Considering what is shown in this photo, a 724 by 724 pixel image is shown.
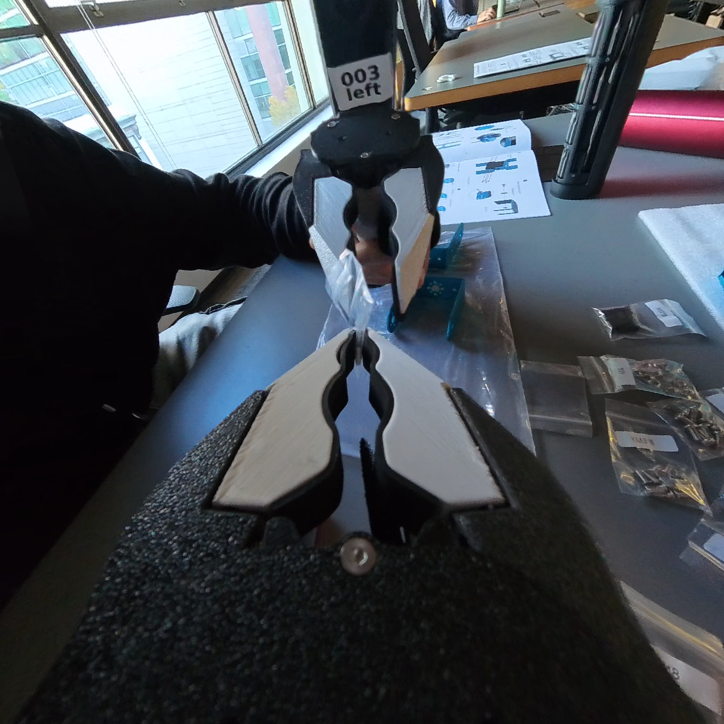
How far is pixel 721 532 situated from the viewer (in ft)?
0.491

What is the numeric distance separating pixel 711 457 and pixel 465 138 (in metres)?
0.605

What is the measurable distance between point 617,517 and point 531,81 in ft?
3.672

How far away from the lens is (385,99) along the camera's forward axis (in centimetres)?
20.3

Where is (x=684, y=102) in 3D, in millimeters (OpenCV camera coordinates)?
(387, -311, 364)

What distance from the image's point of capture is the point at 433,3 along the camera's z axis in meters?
2.827

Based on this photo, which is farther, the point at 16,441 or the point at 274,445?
the point at 16,441

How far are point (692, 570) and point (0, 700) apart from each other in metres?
0.363

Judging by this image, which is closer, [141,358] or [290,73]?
[141,358]

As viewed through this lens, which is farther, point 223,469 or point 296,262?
point 296,262

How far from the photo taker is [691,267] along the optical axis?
260 millimetres

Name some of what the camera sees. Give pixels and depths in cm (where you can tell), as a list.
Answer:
- booklet (497,184): 43.9 cm
- black cylinder (600,117): 31.7 cm
- foam sheet (685,243): 28.2 cm
- small clear plastic bag (348,290)

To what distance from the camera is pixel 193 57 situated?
6.464ft

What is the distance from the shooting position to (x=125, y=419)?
14.72 inches

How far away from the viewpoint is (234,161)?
2.381m

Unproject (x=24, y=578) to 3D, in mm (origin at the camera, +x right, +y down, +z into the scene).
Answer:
(-342, 219, 307)

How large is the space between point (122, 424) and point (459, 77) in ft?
4.277

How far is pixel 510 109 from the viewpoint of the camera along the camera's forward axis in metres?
0.902
